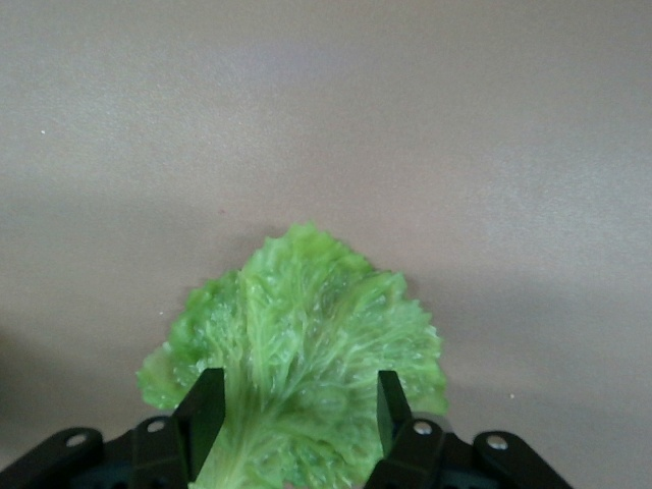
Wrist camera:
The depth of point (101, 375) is seventeen centimetres.
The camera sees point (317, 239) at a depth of sixteen centimetres.
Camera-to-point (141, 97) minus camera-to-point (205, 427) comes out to three centimetres.
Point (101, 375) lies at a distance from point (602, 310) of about twenty-three centimetres.
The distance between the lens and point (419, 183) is seventeen centimetres.
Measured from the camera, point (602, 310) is eighteen centimetres away.
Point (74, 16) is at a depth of sixteen centimetres.
